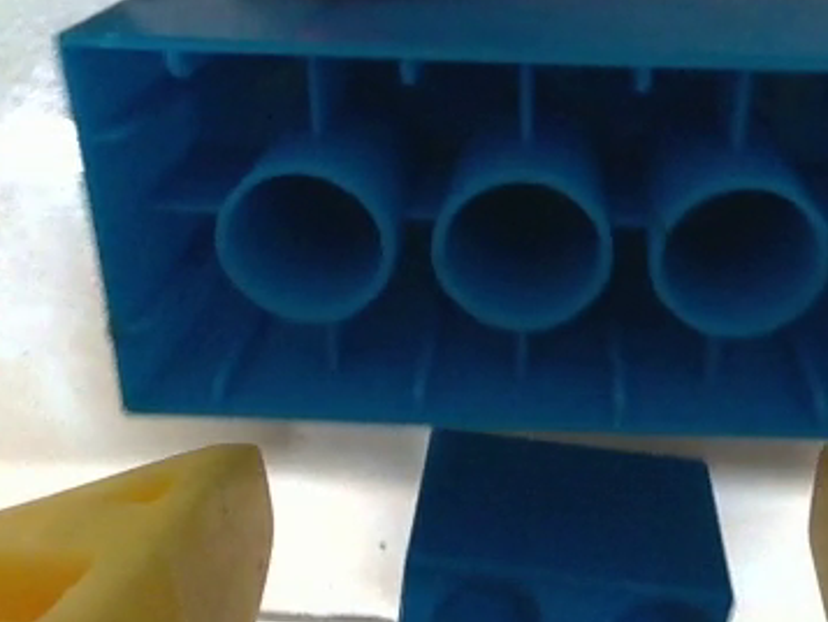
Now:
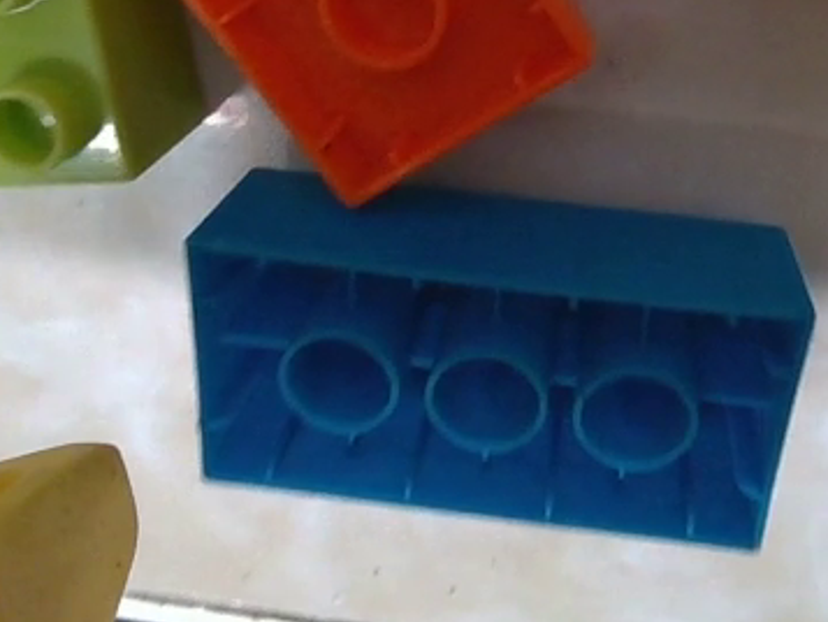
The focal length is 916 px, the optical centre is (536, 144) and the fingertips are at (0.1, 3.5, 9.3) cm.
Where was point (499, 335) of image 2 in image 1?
[534, 150]
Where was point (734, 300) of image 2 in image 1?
out of view
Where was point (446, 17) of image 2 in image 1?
out of view
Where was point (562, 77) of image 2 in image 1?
out of view
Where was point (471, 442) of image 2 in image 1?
[504, 316]
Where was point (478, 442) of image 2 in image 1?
[514, 316]
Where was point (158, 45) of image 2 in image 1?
out of view
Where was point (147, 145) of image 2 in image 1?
out of view
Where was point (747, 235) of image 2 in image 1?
out of view
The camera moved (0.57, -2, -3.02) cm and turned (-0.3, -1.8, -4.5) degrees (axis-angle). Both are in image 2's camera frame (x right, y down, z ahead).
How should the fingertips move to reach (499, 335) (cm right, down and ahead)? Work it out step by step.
Match in image 1: (534, 150)
Lens distortion: small
With the camera's turn undone = (534, 150) rotated by (0.3, 1.8, 4.5) degrees = (562, 146)
Shift in y = 146 - 335 = -189 px
Pixels from centre = 146 - 144 = 2 px
Depth = (focal length * move down - pixels from centre * move ahead) / shift = (916 * (-2) - 2 * (-3.02)) / (-189) = (-1832 - (-6.04)) / (-189) = -1825.96 / (-189) = 9.7 cm
Right of the camera = (x - centre x) * depth / focal length = (499 - 536) * 9.7 / 916 = -0.4 cm
Down from the camera = (y - centre y) * depth / focal length = (335 - 144) * 9.7 / 916 = 2.0 cm
Offset = (right, down, depth) - fingertips = (-0.4, 2.0, 9.7) - (0.1, 3.5, 9.3) = (-0.5, -1.5, 0.4) cm
Would closing now pinch that exact spot? maybe
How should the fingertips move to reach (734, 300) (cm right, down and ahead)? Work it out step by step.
Match in image 1: out of view, so can't triangulate
Estimated depth: about 9.1 cm
Right of the camera = (x - centre x) * depth / focal length = (734 - 536) * 9.1 / 916 = 2.0 cm
Down from the camera = (y - centre y) * depth / focal length = (300 - 144) * 9.1 / 916 = 1.5 cm
Offset = (right, down, depth) - fingertips = (2.0, 1.5, 9.1) - (0.1, 3.5, 9.3) = (1.9, -2.0, -0.2) cm
Would closing now pinch that exact spot? no
